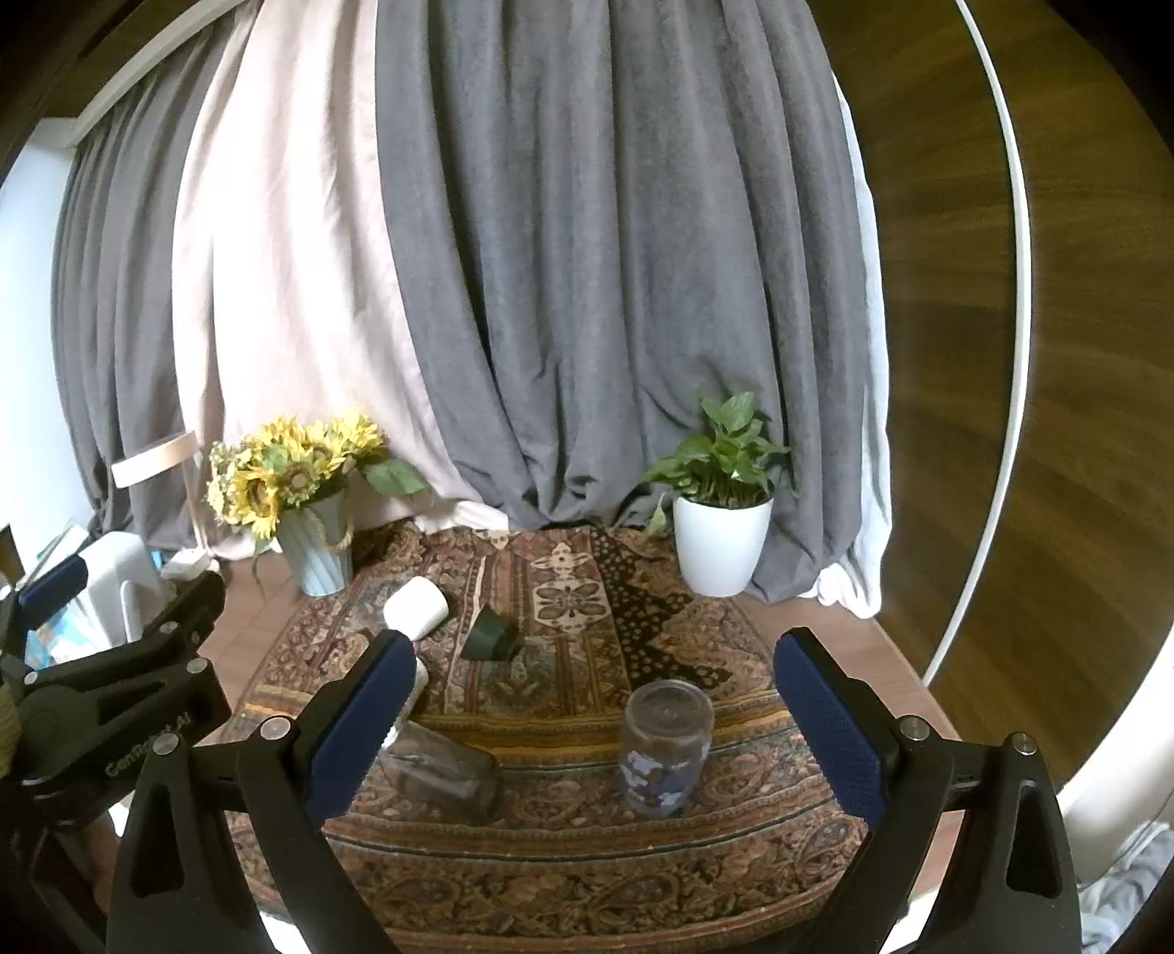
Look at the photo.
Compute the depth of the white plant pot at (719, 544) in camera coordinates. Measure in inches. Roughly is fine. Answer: 23 inches
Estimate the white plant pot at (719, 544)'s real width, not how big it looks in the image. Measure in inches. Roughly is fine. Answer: 5 inches
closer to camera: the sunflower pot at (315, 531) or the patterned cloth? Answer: the patterned cloth
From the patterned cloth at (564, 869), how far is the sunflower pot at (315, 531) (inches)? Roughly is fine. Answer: 21 inches
